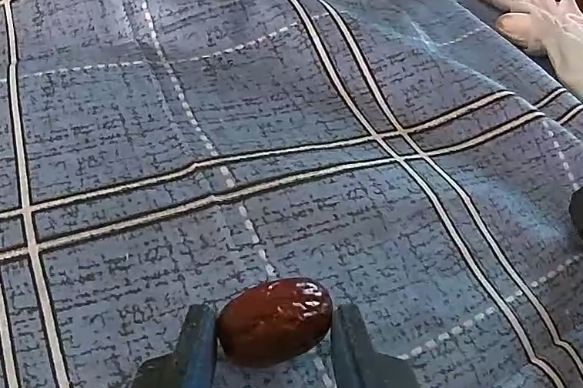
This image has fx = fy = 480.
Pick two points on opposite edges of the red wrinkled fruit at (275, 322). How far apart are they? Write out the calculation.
Actual size ≈ 2.1 cm
Endpoints: (261, 284), (290, 359)
Size in the image = √((290 - 261)² + (359 - 284)²) = 80 px
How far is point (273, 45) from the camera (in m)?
0.218
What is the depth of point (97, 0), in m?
0.212
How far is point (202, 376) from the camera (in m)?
0.092
